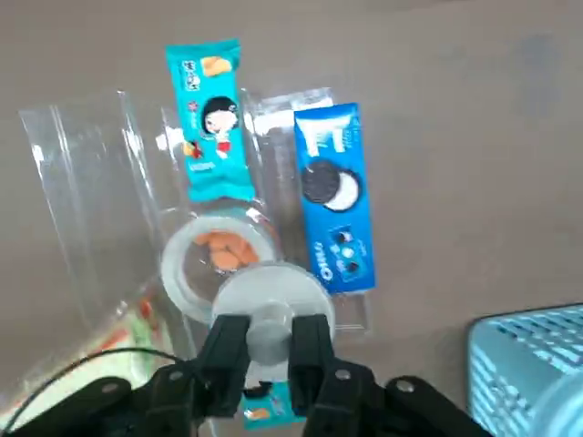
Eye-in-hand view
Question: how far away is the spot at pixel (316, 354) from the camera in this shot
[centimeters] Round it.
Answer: ~12 centimeters.

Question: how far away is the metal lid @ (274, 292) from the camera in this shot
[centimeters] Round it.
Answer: ~15 centimeters.

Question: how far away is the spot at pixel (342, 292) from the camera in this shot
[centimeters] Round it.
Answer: ~34 centimeters.

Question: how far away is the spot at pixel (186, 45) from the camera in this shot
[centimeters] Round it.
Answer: ~27 centimeters.

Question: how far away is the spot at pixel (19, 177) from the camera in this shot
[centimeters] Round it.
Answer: ~39 centimeters.

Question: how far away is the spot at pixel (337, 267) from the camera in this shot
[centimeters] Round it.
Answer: ~34 centimeters.

